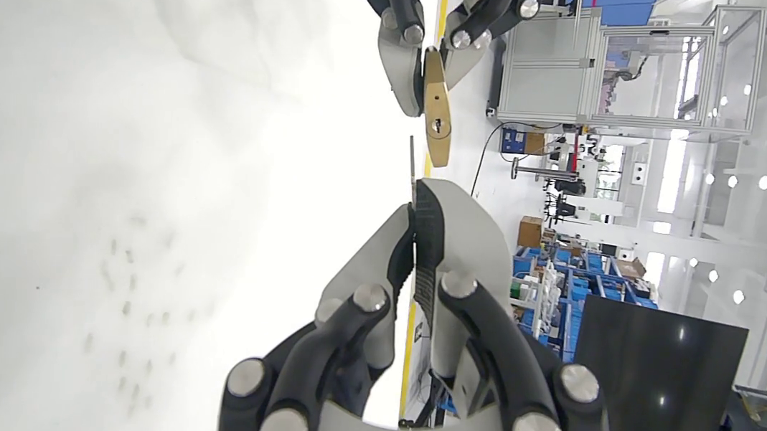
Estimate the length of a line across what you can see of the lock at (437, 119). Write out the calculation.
True span ≈ 5.6 cm
Edges: (432, 47), (441, 166)
Span in pixels = √((441 - 432)² + (166 - 47)²) = 119 px
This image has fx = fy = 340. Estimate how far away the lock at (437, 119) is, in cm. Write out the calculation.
Depth = focal length · true span / span in pixels = 340 · 5.6 / 119 = 16.0 cm
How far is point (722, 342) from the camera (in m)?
1.65
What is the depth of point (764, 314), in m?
5.32
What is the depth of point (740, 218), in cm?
554.8
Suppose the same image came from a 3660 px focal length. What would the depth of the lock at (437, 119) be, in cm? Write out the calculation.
Depth = focal length · true span / span in pixels = 3660 · 5.6 / 119 = 172.2 cm
